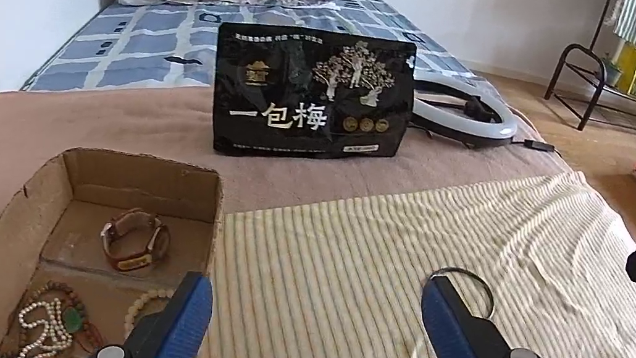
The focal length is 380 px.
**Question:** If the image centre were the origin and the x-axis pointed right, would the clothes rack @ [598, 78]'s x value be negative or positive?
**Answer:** Positive

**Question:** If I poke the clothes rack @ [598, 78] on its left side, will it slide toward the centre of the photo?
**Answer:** No

